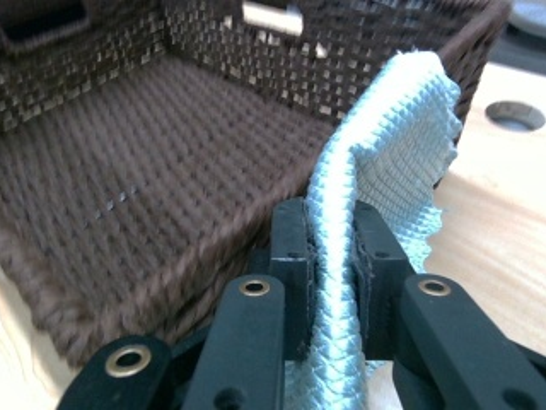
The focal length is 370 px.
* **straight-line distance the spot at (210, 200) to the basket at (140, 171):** 7.3 centimetres.
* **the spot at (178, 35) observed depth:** 42.2 centimetres.
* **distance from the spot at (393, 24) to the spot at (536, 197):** 16.1 centimetres.
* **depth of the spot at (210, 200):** 28.2 centimetres.
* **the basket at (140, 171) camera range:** 31.2 centimetres.
